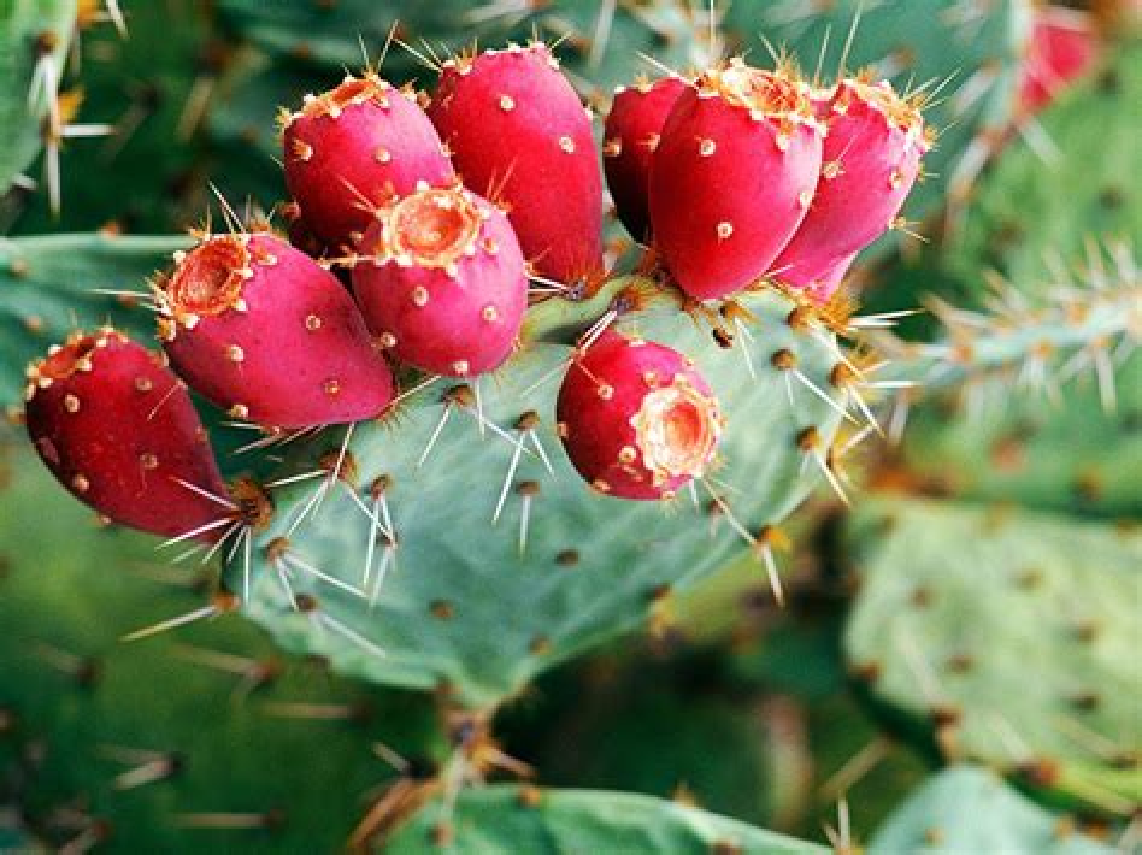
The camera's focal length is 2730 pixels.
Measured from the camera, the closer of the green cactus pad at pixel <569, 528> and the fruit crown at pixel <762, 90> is the fruit crown.
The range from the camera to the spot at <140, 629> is 31 inches.
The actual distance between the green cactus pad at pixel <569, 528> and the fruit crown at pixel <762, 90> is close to 5 inches.
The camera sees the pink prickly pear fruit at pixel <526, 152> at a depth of 23 inches.
